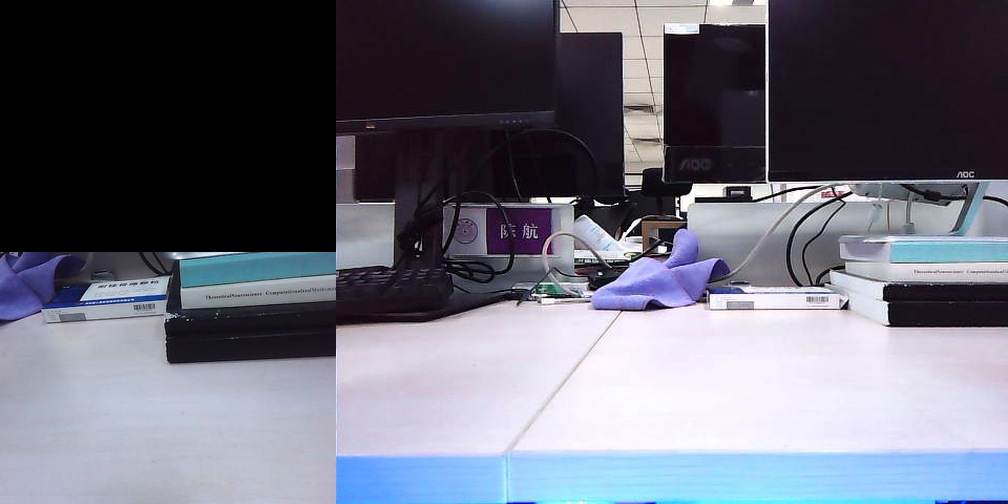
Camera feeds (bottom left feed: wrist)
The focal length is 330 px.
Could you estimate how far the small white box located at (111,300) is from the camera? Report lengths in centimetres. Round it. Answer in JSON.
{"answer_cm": 49}
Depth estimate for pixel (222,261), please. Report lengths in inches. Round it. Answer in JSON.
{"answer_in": 14}
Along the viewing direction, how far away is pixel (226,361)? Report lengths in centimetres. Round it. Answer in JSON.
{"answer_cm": 37}
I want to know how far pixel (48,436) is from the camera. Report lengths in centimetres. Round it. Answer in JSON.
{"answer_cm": 30}
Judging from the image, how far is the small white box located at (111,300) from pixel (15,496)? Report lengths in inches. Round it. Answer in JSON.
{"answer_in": 12}
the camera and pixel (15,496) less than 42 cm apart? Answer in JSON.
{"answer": true}
